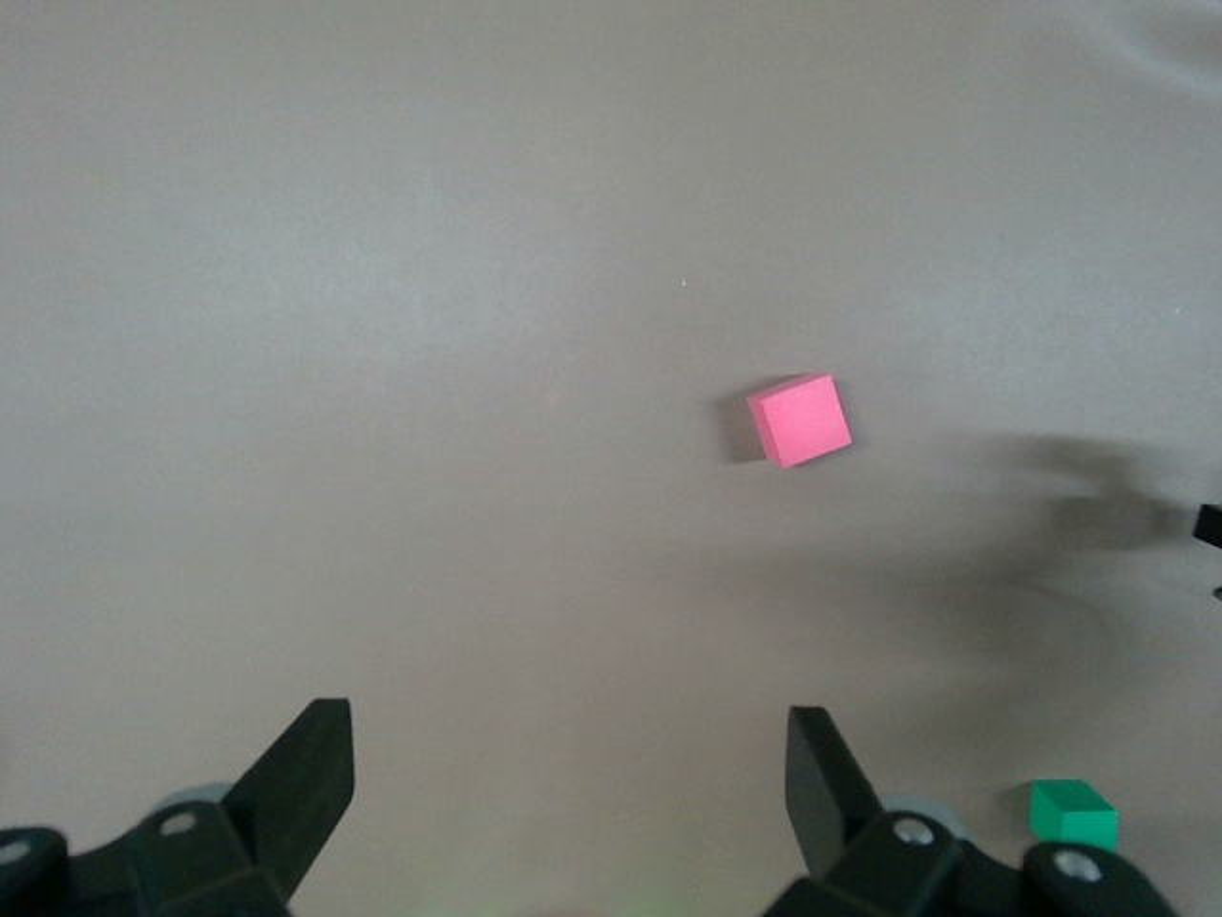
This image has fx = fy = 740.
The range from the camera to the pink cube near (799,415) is 59 centimeters.
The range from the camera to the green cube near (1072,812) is 65 centimeters.
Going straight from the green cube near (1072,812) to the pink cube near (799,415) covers 44 centimeters.
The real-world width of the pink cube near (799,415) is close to 7 centimeters.
